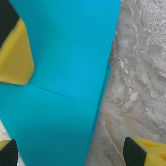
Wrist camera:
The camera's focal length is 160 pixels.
Which one is closer to the lens, pixel 136,157 or pixel 102,6, in this image? Pixel 136,157
I'm trying to tell which is farther from the camera, pixel 134,61 or pixel 81,102. Pixel 134,61
So how far away from us is the sheet near 59,59 in this picture? Roughly is fine. 5in
